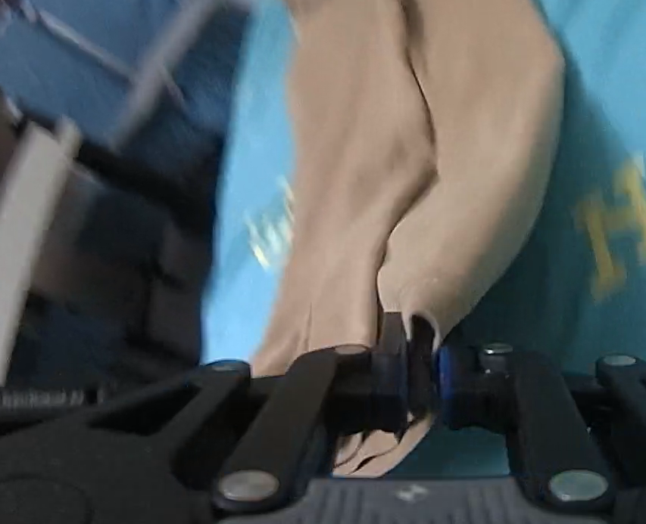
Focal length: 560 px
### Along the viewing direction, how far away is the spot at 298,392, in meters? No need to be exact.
0.08 m

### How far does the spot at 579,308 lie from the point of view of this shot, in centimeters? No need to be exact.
22 cm

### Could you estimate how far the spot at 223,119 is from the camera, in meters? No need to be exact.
1.21 m

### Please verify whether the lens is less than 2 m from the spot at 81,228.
yes

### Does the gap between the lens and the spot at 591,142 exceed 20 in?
no

